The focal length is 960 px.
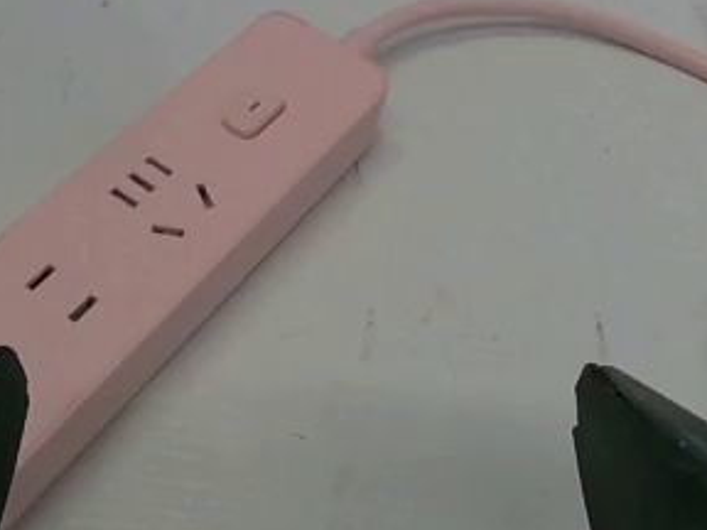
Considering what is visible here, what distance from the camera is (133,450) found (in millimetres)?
227

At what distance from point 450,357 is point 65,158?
4.74 inches

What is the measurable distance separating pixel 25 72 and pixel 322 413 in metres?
0.137

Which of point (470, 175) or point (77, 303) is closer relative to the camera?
point (77, 303)

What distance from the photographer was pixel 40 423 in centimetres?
20.0

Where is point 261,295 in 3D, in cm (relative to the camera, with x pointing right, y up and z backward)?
(-2.4, -0.8, -25.5)

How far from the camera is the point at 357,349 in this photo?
25.1cm

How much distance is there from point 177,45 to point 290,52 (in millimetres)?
47

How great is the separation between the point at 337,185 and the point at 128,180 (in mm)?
65

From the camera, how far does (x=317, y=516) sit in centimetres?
22.6

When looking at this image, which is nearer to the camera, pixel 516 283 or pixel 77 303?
pixel 77 303

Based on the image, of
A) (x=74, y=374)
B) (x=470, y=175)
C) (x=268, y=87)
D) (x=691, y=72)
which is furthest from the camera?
(x=691, y=72)

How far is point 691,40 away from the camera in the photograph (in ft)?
1.104

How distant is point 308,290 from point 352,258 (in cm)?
1.6

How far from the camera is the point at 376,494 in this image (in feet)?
0.756

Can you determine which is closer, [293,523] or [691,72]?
[293,523]

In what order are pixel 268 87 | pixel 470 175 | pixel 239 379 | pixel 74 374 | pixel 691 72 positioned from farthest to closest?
pixel 691 72 → pixel 470 175 → pixel 268 87 → pixel 239 379 → pixel 74 374

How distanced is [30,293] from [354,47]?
0.413 ft

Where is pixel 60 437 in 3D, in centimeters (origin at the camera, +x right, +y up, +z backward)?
(-6.3, -3.7, -20.5)

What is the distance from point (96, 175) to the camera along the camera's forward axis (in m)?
0.238

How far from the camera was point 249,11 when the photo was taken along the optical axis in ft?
1.019

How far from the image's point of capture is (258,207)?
240mm

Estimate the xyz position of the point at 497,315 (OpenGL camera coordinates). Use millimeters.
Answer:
(39, -14, -263)
